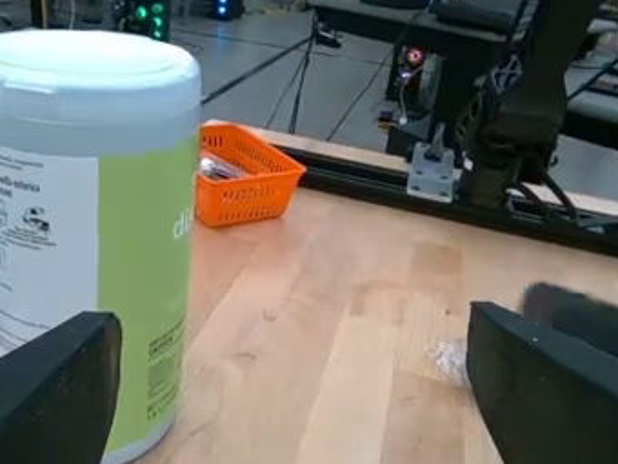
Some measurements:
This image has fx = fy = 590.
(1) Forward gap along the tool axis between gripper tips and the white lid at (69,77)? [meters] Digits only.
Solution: 0.137
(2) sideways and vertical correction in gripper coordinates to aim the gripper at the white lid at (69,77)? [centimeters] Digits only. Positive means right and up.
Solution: -7.6, 2.9
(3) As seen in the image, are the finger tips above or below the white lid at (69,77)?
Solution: below
